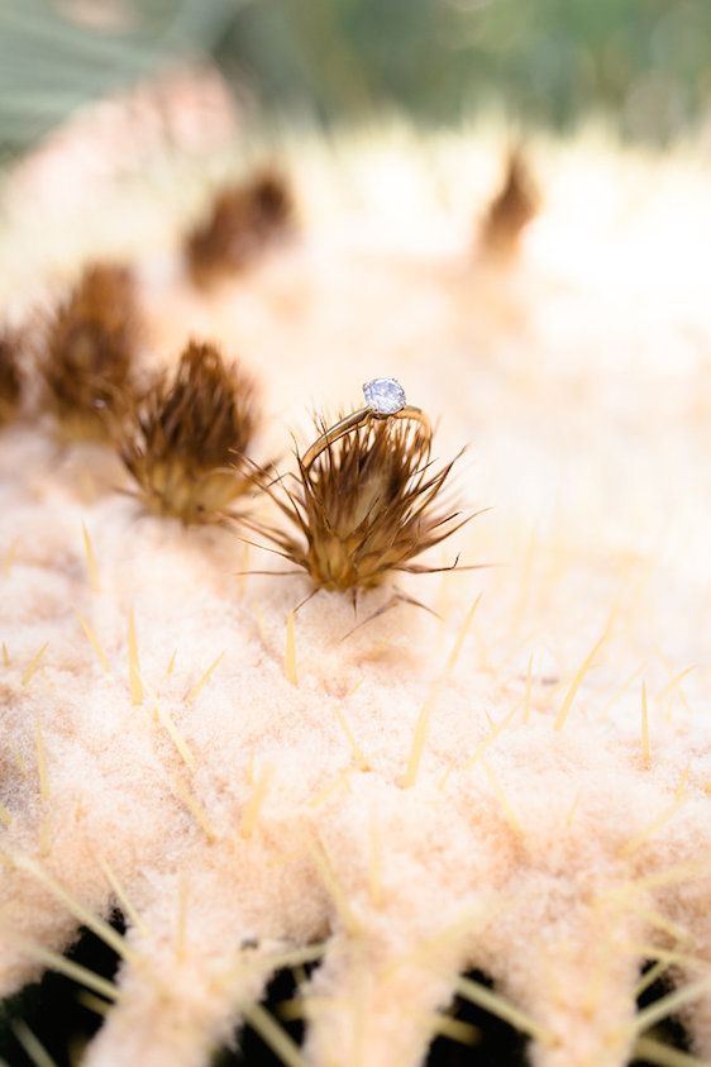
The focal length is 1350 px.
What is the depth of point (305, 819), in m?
0.178
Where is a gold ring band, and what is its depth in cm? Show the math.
Pixel: (357, 423)
Edge pixels: (304, 453), (420, 409)
Apparent size = sqrt((420 - 304)^2 + (453 - 409)^2) = 124 px
Real size ≈ 1.8 cm
Depth = focal length * real size / apparent size = 1350 * 1.8 / 124 = 19.6 cm
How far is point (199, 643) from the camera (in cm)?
20.1
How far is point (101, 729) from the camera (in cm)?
18.9
